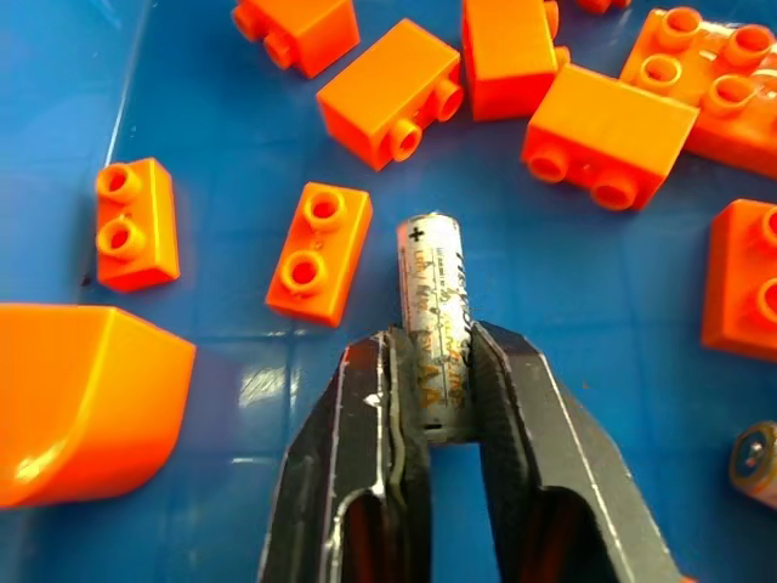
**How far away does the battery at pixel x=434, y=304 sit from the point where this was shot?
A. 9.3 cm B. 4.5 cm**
A

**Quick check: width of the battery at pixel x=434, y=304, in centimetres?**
1.2 cm

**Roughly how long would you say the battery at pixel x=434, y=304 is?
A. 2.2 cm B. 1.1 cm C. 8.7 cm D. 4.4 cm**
D

